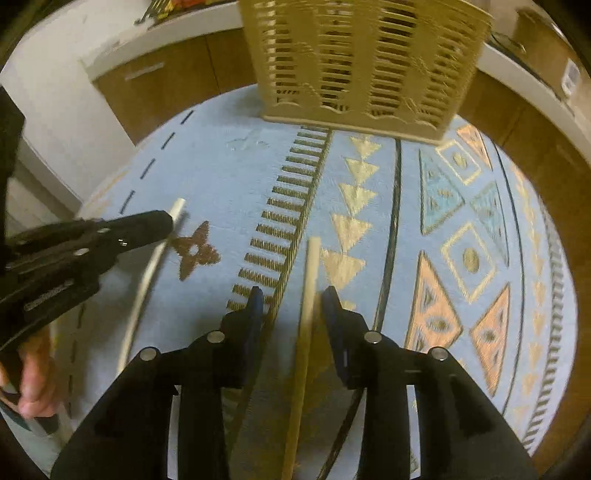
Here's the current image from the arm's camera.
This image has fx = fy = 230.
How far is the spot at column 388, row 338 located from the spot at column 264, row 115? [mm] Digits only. 210
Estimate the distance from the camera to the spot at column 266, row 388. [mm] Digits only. 109
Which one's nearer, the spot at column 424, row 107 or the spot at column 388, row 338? spot at column 388, row 338
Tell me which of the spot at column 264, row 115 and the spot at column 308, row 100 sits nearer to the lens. spot at column 308, row 100
